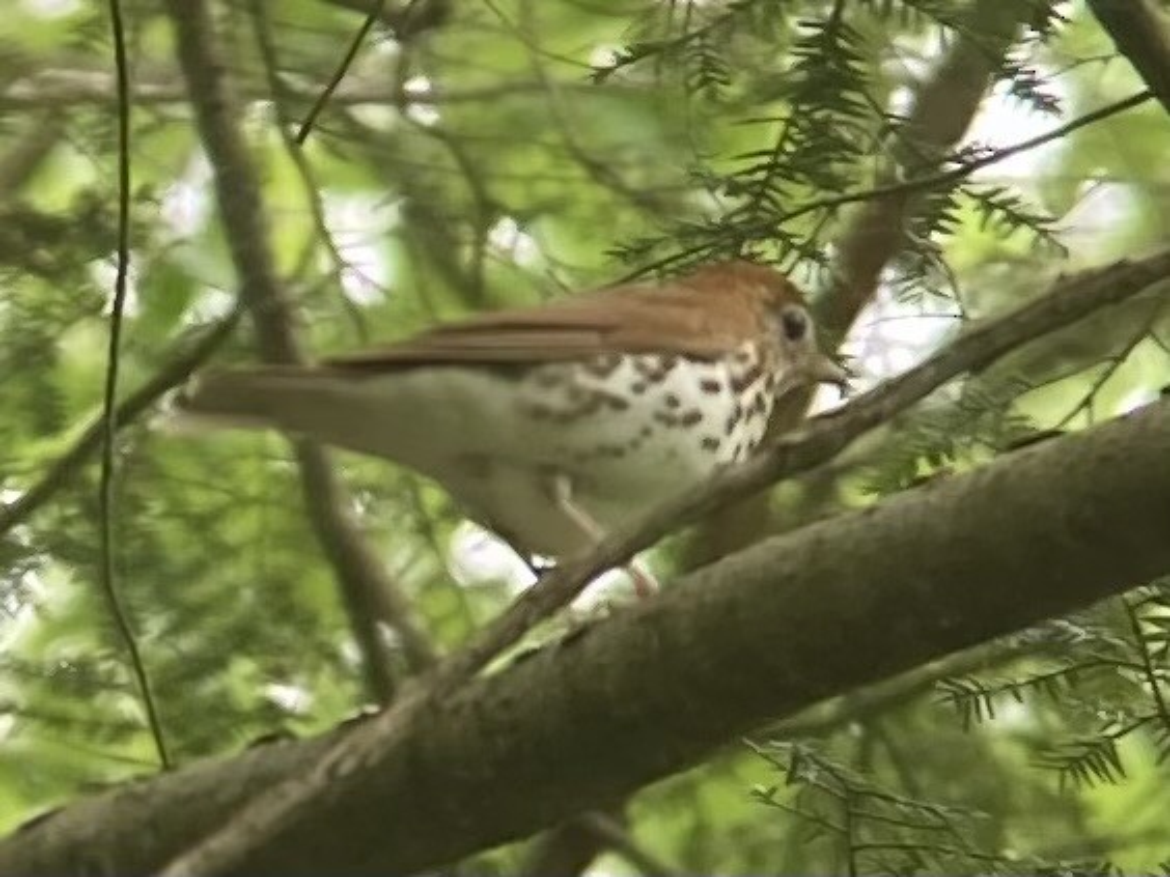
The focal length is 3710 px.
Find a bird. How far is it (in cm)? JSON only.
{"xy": [554, 403], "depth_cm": 102.7}
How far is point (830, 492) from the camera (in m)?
1.14
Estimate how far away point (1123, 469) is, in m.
0.77
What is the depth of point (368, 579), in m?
1.09
